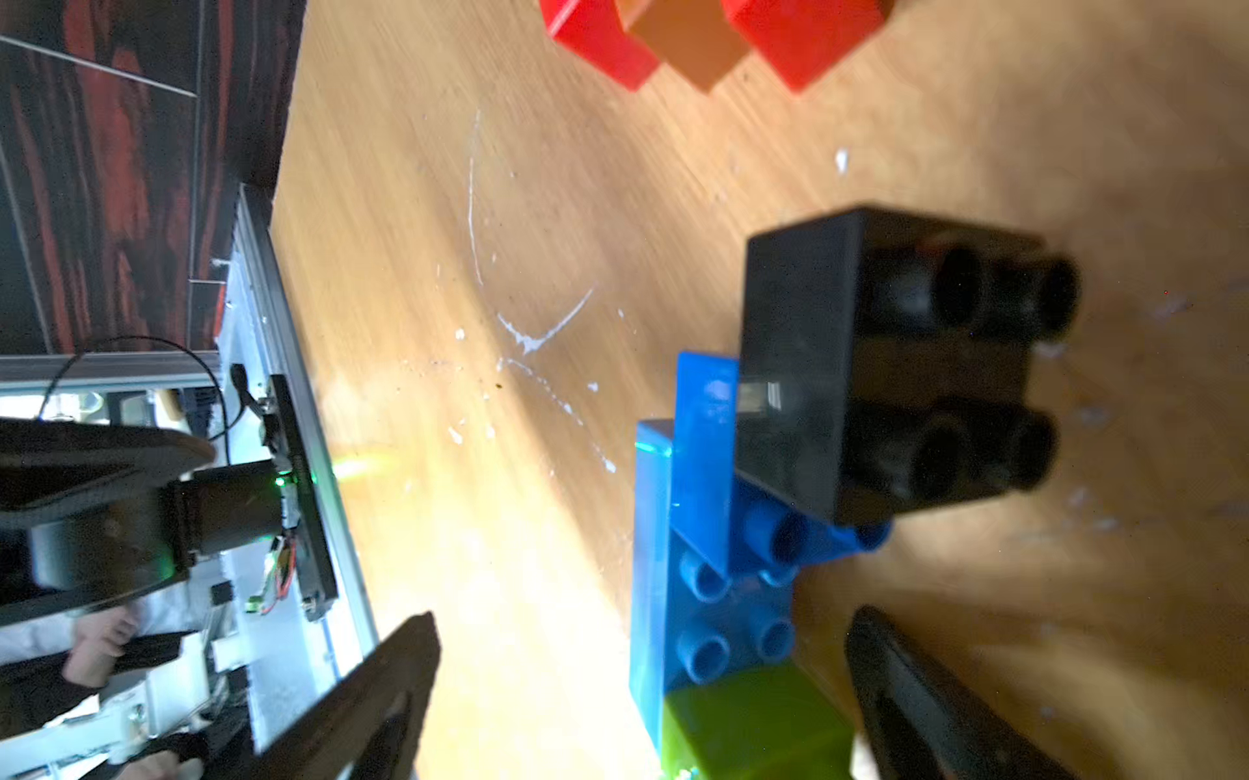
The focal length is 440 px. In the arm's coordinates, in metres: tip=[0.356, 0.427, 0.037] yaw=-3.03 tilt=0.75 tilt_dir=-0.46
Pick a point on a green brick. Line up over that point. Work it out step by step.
Green brick: at (791, 721)
Spot straight below the gripper: (702, 578)
Gap right in the picture ≈ 0.031 m
Gap up in the picture ≈ -0.008 m
Picture right, in the arm's axes = (cos(yaw), sin(yaw)) = (cos(-3.03), sin(-3.03)) = (-0.994, -0.111)
Picture up, in the arm's axes = (-sin(yaw), cos(yaw)) = (0.111, -0.994)
Move = gap right × picture right + gap up × picture up = 0.031 × (-0.994, -0.111) + (-0.008) × (0.111, -0.994) = (-0.032, 0.005) m
New position = tip + move = (0.356, 0.427) + (-0.032, 0.005) = (0.324, 0.432) m
Length of the move = √((-0.032)² + 0.005²) = 0.032 m
Lined up before moving (within 0.02 m)? 0.032 ≥ 0.02, so no
